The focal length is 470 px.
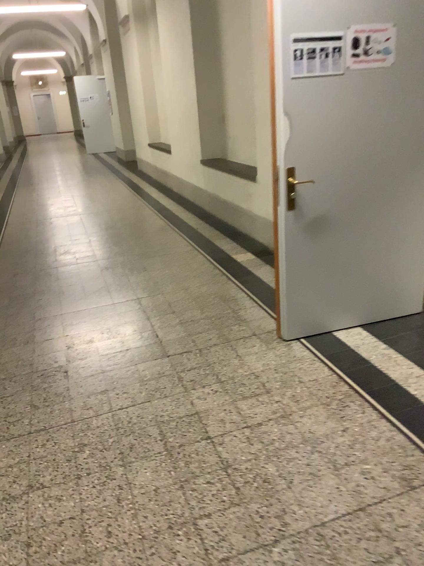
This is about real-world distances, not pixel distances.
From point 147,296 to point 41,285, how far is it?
1.07 meters

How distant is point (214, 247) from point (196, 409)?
261 centimetres

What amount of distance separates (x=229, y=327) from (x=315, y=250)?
80cm

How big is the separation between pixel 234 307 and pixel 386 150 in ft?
4.81

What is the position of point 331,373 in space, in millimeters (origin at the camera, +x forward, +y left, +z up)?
(2557, -656, -528)

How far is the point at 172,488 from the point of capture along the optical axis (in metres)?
1.89

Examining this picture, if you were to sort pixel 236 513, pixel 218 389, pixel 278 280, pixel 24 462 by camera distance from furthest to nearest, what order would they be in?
pixel 278 280 → pixel 218 389 → pixel 24 462 → pixel 236 513

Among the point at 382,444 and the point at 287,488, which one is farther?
the point at 382,444

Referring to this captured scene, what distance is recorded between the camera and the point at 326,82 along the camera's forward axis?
244cm

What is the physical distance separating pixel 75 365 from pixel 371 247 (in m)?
1.94

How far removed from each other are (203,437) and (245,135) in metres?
3.51

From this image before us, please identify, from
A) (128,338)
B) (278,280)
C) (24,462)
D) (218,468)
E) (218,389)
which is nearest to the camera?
(218,468)

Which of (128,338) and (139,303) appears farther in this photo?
(139,303)

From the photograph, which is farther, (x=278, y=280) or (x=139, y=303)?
(x=139, y=303)

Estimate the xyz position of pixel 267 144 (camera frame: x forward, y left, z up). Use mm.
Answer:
(4445, -533, 1262)

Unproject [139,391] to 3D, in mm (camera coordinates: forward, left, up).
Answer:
(2545, 391, -622)

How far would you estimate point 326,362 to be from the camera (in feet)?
8.71

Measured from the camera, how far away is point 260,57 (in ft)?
13.8

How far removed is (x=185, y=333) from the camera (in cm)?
311

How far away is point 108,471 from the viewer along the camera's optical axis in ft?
6.59

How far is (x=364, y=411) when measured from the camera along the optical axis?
7.36 feet

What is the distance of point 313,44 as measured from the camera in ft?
7.71

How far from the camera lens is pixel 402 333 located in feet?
9.48
